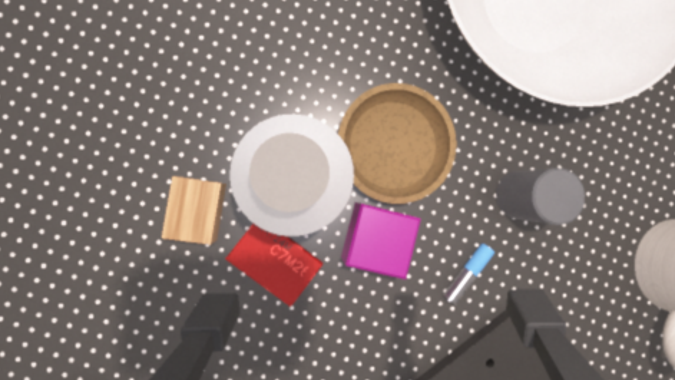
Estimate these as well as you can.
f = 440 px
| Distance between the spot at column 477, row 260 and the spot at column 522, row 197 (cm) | 5.5 cm |
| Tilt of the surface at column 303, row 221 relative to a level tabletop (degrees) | 58 degrees |
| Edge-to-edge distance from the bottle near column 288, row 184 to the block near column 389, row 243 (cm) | 1.3 cm |
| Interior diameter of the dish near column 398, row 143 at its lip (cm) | 6.9 cm |
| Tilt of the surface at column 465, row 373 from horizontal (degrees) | 0 degrees |
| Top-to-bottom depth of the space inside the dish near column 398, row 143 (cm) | 1.5 cm |
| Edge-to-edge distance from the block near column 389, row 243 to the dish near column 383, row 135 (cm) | 0.4 cm |
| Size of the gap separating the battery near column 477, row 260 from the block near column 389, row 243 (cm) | 3.7 cm |
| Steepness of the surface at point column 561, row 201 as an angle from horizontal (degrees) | 0 degrees |
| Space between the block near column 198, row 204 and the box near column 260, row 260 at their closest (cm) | 1.2 cm |
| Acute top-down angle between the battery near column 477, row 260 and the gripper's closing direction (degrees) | 50 degrees |
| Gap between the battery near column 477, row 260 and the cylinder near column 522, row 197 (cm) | 2.6 cm |
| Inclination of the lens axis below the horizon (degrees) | 86 degrees |
